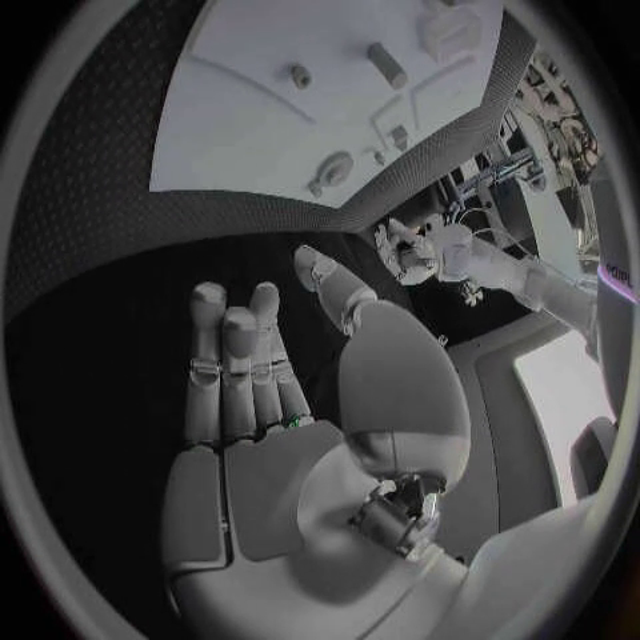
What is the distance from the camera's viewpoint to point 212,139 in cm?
11.6

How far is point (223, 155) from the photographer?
0.140m

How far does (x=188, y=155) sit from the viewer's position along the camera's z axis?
0.373 feet

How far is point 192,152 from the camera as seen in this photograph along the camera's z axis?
0.114 meters

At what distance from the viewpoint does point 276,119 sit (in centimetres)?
13.4

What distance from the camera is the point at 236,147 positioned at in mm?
141

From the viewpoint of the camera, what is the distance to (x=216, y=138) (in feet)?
0.387

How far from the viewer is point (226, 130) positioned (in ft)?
0.383
